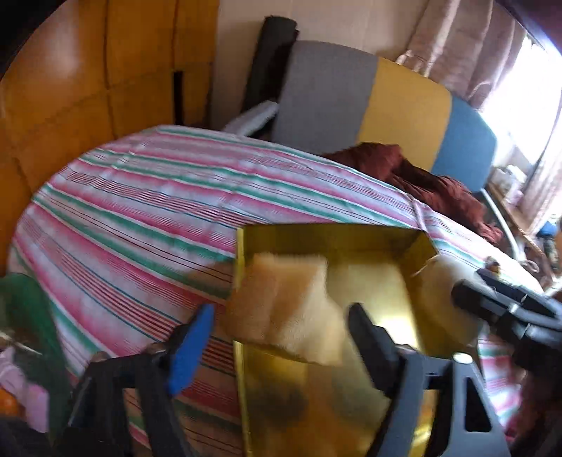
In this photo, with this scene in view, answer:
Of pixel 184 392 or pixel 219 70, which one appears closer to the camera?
pixel 184 392

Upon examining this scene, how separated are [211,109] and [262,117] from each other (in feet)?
2.274

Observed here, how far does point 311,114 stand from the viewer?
0.804 meters

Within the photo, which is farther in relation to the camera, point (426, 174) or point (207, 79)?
point (207, 79)

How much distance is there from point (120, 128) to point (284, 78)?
0.706 meters

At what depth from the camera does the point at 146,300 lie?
21.2cm

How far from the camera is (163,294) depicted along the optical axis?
221 millimetres

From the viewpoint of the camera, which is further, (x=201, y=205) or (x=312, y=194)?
(x=312, y=194)

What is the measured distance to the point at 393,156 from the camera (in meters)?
0.516

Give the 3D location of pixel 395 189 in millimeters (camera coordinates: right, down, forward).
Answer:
(271, -131, 441)

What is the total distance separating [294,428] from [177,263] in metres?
0.232

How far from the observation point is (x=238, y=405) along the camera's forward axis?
0.525ft

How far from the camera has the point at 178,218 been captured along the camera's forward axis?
0.298 meters

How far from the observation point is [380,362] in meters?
0.071

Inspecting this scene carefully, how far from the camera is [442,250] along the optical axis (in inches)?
13.37

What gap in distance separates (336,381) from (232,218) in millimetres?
253

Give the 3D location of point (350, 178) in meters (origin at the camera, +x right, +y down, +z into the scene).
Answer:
(0.151, -0.142, 0.427)

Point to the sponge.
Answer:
(285,309)
